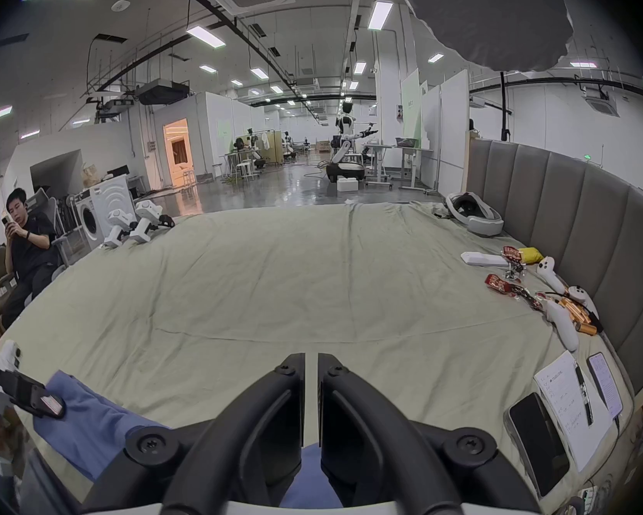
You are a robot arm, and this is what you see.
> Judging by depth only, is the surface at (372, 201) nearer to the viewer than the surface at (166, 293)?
Nope
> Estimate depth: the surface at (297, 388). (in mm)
76 mm
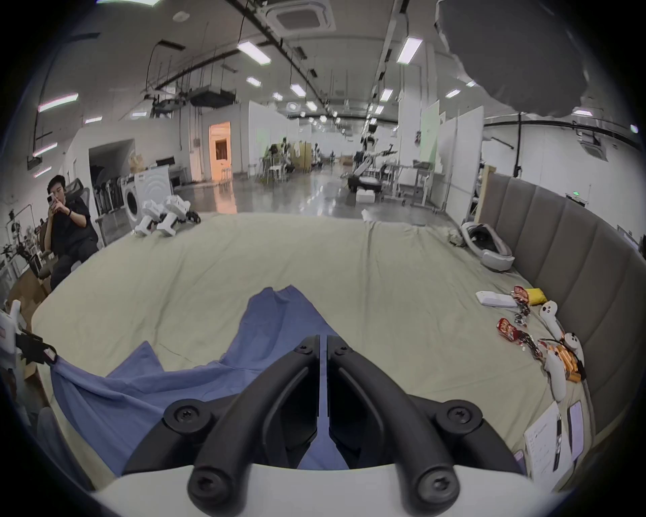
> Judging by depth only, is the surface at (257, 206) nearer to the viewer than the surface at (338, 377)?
Nope
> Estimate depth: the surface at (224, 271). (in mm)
483 mm
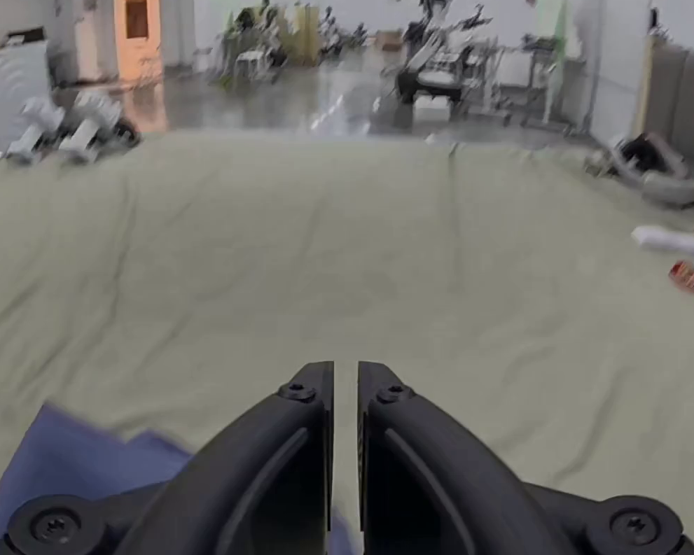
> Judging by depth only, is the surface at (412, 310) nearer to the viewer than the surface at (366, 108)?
Yep
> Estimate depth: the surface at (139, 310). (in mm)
398 mm
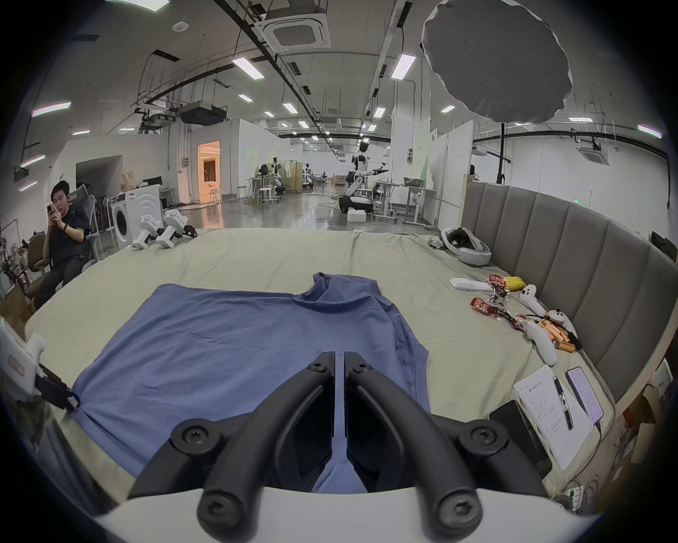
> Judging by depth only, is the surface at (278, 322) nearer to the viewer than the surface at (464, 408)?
Nope
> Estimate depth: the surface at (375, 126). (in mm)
6030 mm
